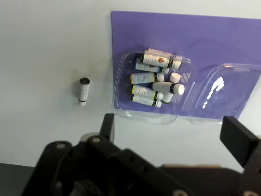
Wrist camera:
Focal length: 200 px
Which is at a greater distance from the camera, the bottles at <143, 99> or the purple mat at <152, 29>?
The bottles
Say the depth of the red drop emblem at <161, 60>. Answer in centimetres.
39.3 cm
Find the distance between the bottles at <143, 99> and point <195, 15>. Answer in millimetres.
214 mm
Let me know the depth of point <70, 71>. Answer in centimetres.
49.0 cm
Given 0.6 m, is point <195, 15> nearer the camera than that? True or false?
True
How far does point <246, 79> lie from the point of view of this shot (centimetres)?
44.9 cm
